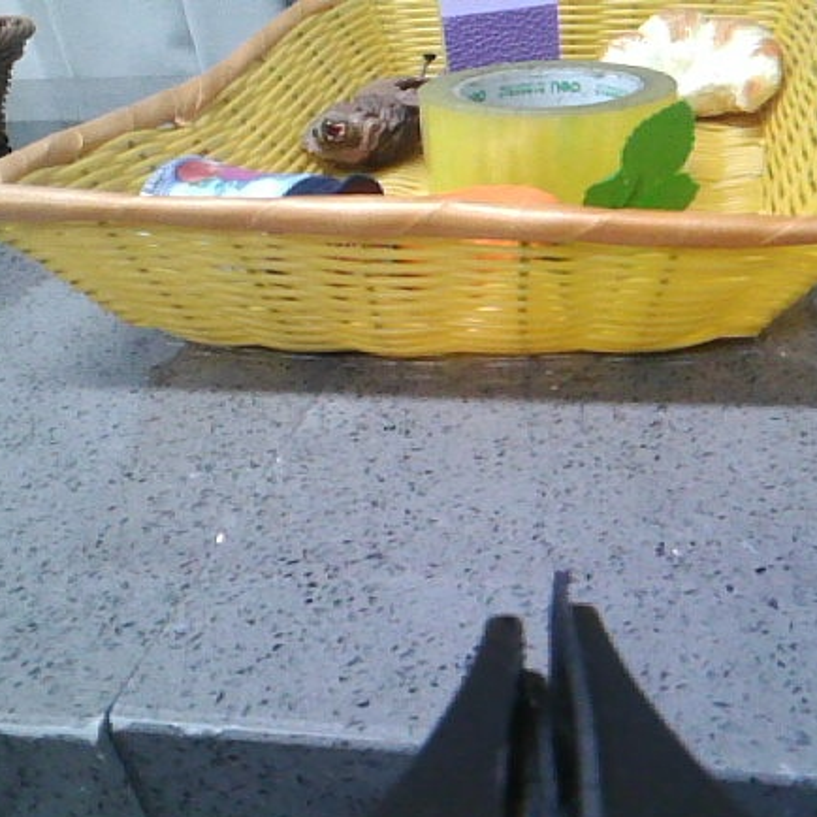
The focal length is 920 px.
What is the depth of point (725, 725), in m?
0.182
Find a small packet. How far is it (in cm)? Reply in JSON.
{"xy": [241, 181], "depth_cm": 30.9}
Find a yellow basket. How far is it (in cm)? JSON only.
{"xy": [496, 283], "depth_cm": 26.9}
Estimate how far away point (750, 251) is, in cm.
24.7
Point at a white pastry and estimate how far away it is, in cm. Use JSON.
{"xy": [703, 59], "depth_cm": 47.2}
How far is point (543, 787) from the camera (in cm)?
10.0
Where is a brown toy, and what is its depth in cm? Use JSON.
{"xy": [366, 127], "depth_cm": 45.1}
